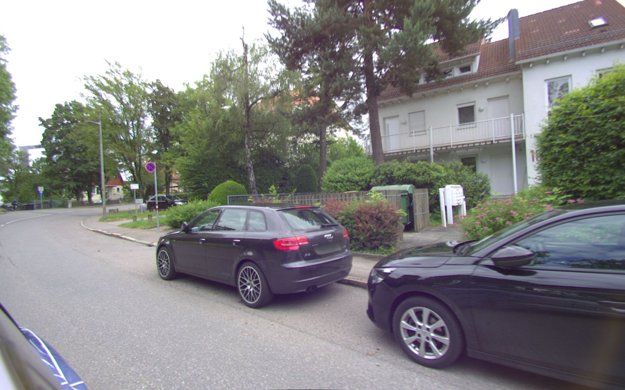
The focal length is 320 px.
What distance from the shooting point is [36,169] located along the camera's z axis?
60775mm

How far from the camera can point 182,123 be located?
34.2 meters

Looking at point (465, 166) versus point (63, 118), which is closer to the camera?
point (465, 166)

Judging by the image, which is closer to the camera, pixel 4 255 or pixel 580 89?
pixel 580 89

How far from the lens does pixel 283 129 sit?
21963 mm

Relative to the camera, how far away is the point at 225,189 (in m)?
16.4

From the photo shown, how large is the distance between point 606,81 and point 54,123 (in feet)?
211

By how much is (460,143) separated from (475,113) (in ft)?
7.77

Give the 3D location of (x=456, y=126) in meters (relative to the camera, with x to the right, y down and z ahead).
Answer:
(8.10, -3.58, 17.70)

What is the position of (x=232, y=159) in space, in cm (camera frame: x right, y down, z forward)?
(-491, -217, 2126)

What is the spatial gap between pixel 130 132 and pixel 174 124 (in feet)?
16.6

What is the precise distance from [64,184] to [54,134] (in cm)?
755

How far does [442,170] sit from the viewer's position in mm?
11148

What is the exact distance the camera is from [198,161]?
1875cm

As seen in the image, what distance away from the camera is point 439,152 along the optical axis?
18.2 metres

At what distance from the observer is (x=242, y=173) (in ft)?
69.9

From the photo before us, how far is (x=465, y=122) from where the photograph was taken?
1749 centimetres

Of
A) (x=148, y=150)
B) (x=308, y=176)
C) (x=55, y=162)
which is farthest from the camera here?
(x=55, y=162)

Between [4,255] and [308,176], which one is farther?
[308,176]

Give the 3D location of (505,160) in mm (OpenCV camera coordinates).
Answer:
(10145, -1657, 16647)

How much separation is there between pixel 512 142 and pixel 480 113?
8.93 ft

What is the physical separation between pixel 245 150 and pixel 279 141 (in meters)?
5.10

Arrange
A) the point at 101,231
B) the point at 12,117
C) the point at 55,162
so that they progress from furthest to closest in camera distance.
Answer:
the point at 55,162, the point at 12,117, the point at 101,231
